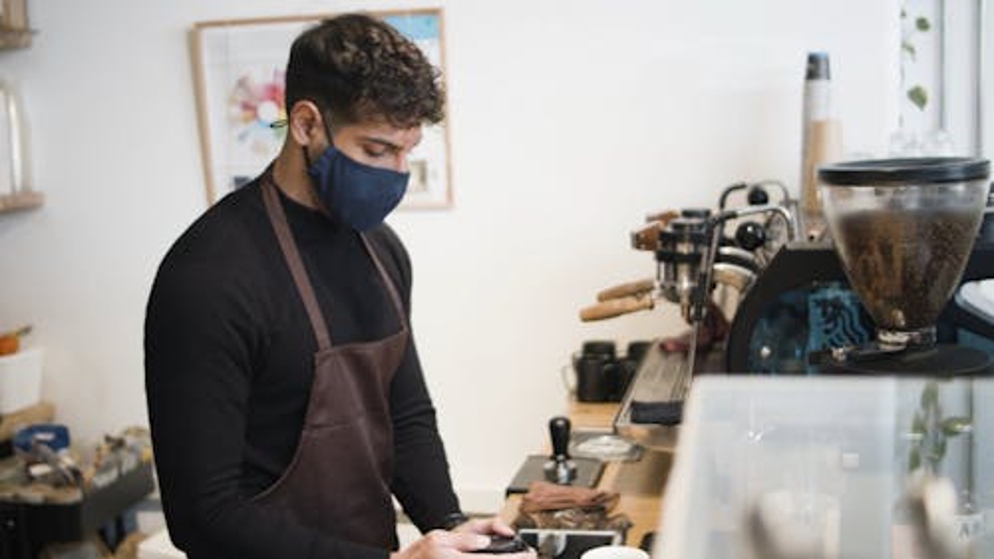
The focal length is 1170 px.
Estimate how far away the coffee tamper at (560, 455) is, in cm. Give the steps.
Endpoints: (561, 416), (561, 484)
Real size ≈ 13.8 cm
Size in pixels = 484 - 416 = 68 px
Depth = focal length × real size / size in pixels = 1170 × 13.8 / 68 = 237.4 cm
